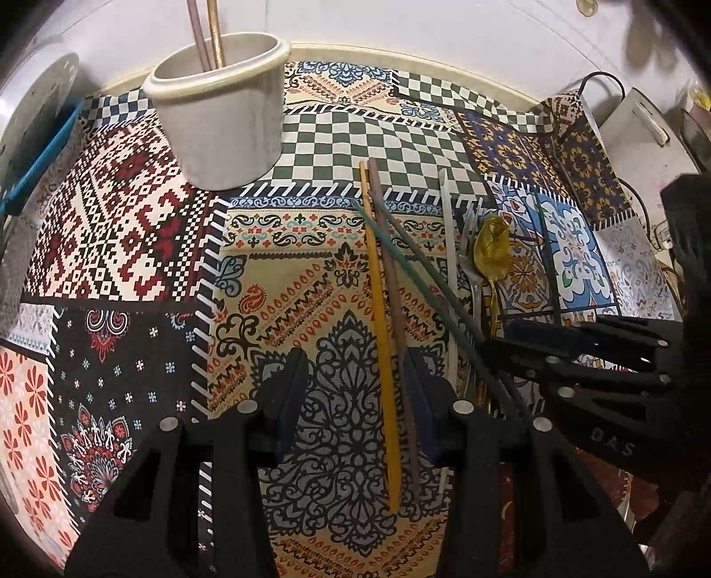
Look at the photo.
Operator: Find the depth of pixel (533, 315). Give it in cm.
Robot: Roughly 17.7 cm.
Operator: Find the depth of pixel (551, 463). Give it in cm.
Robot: Roughly 4.7 cm.
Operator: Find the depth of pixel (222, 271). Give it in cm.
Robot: Roughly 15.0 cm.
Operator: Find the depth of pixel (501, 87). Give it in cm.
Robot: Roughly 26.9 cm.
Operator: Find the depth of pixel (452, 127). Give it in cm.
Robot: Roughly 25.0 cm.
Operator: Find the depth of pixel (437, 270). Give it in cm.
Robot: Roughly 17.5 cm.
